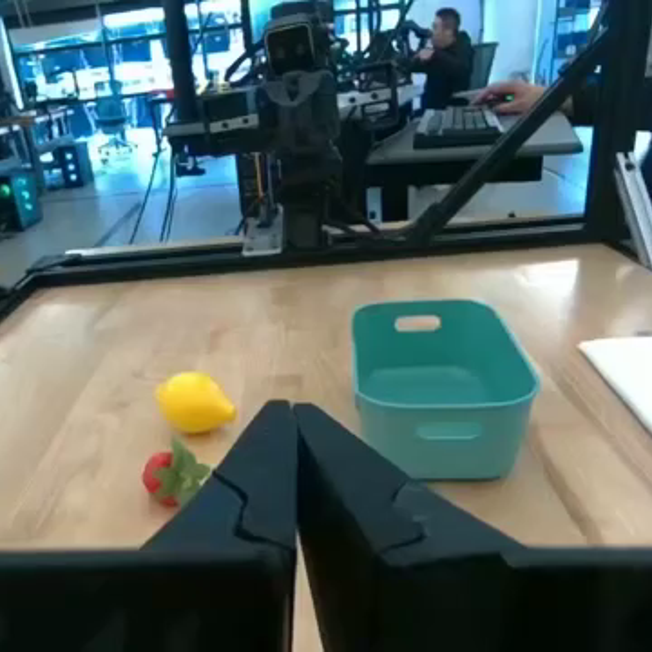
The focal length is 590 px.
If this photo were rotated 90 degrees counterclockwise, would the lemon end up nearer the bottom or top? bottom
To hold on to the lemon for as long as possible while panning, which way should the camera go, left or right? left
